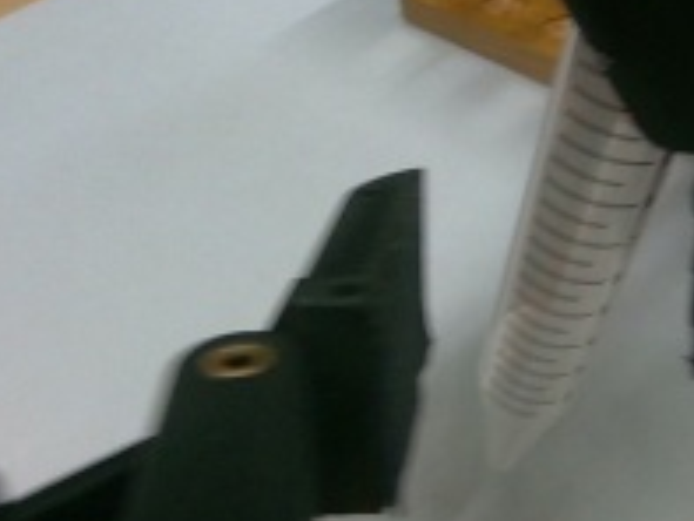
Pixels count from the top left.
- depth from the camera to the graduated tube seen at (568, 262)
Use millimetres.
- about 99 millimetres
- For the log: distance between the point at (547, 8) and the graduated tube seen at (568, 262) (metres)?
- about 0.219 metres
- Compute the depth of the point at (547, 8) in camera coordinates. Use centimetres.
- about 28.8 centimetres
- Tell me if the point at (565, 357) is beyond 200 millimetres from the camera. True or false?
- false
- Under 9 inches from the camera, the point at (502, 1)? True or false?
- false
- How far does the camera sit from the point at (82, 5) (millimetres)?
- about 378 millimetres
